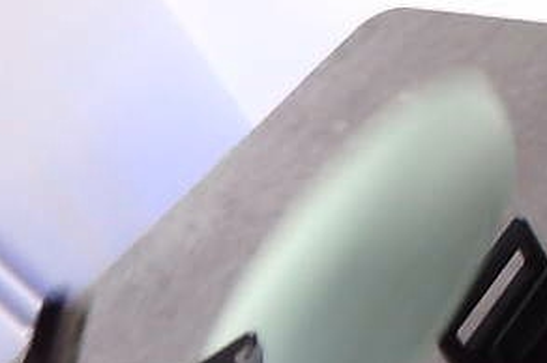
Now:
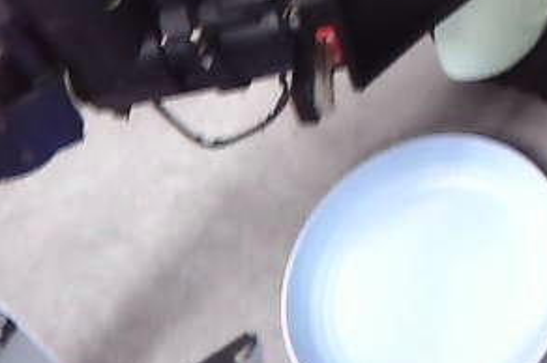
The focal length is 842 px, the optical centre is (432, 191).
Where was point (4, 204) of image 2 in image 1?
out of view
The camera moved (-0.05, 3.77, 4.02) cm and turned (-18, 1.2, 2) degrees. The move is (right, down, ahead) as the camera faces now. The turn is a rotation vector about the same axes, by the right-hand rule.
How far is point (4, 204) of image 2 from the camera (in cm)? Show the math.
Match in image 1: out of view, so can't triangulate
Estimated depth ≈ 75.4 cm
